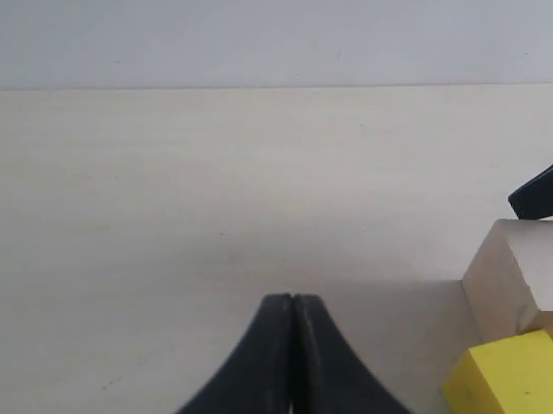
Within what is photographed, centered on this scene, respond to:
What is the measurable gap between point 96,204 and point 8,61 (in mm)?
211

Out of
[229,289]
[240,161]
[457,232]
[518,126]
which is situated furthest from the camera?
[518,126]

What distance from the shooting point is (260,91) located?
1.995 feet

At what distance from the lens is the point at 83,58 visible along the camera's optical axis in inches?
21.83

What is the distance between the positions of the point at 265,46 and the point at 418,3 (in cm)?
18.0

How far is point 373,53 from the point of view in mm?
605

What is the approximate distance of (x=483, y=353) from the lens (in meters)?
0.321

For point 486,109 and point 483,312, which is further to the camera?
point 486,109

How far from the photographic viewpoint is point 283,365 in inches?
3.45

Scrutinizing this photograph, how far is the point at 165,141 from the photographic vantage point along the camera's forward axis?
0.526 meters

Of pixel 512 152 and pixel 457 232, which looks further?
pixel 512 152

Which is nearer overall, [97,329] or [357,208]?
[97,329]

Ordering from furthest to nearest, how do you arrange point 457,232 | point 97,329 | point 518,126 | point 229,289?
point 518,126 → point 457,232 → point 229,289 → point 97,329

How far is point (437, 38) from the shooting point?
23.81 inches

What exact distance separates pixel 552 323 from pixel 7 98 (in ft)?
1.812

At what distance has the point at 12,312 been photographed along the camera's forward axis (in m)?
0.379

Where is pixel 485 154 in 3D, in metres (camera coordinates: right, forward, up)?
(0.233, 0.561, 0.058)

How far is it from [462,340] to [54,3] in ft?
1.601

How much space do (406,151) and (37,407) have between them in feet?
1.353

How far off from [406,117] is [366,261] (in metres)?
0.232

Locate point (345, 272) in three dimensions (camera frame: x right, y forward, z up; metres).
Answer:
(0.059, 0.431, -0.056)

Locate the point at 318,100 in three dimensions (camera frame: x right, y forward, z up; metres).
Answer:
(0.051, 0.605, 0.128)

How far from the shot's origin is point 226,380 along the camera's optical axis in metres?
0.080
